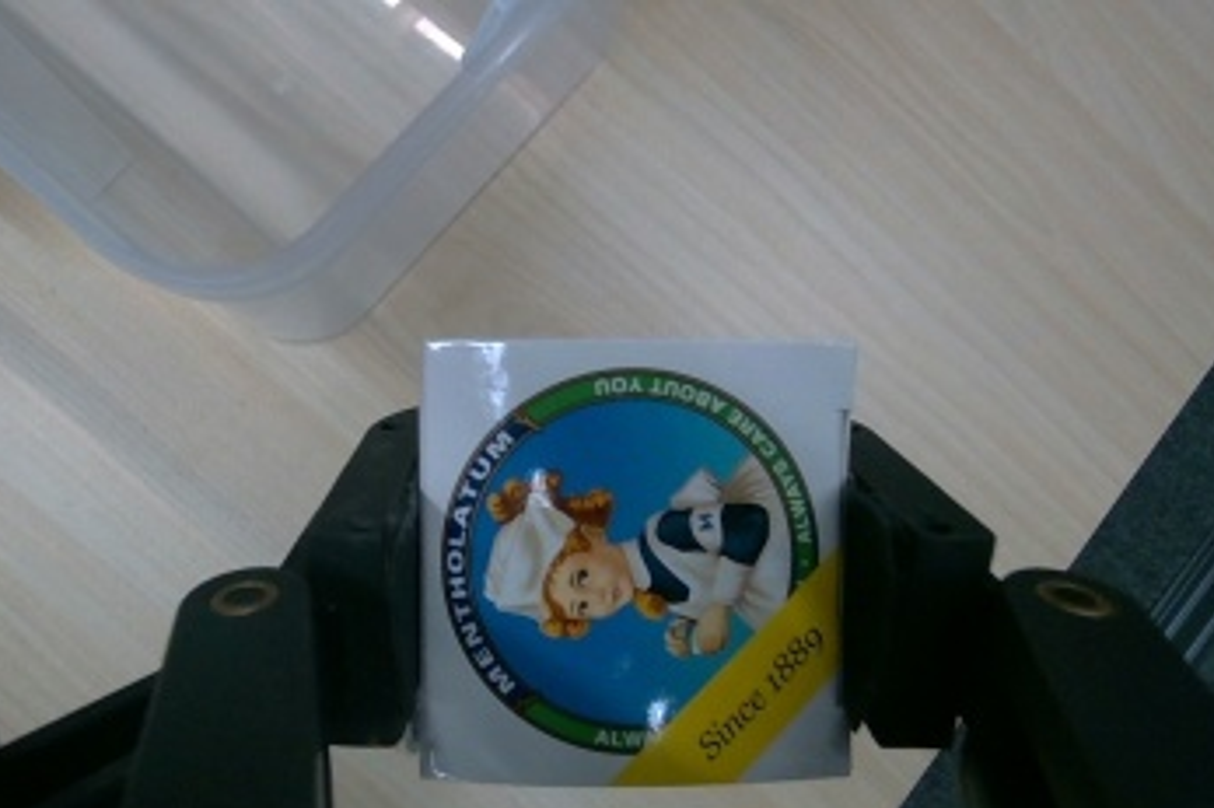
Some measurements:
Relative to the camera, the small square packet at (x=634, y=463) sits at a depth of 0.080 metres.
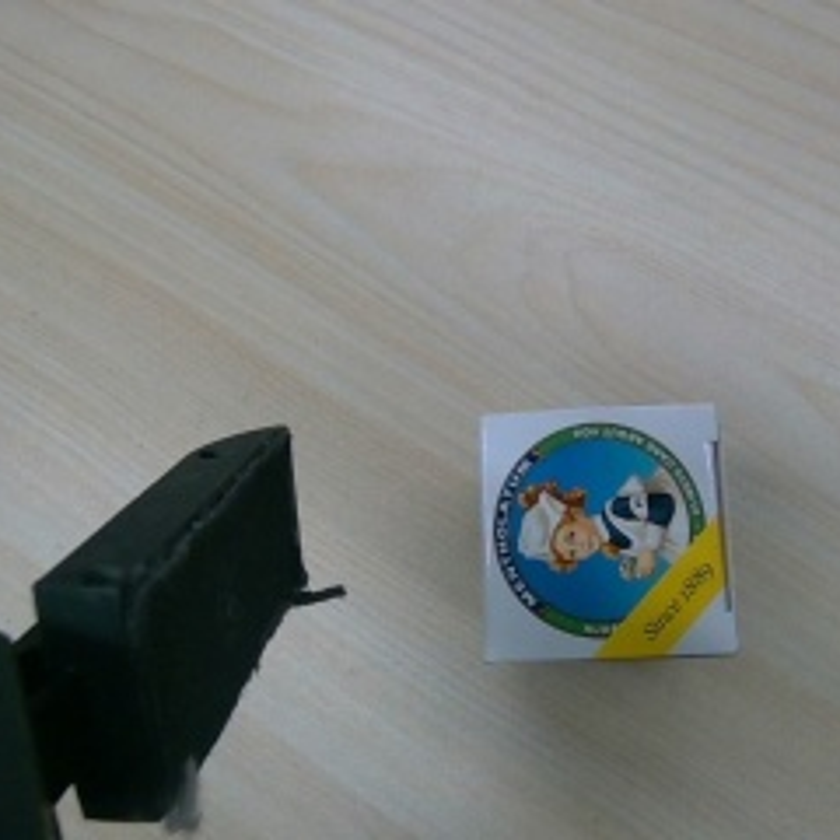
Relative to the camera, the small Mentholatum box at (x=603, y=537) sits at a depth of 0.134 metres.
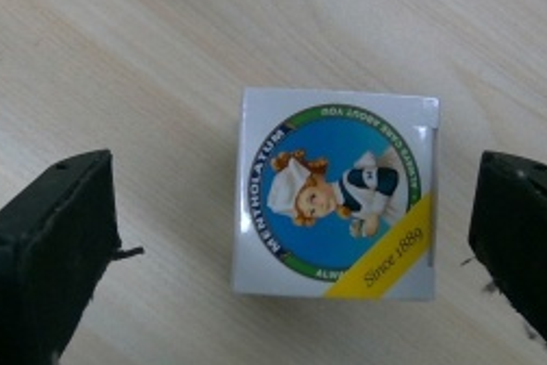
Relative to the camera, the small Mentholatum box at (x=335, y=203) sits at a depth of 0.100 metres.
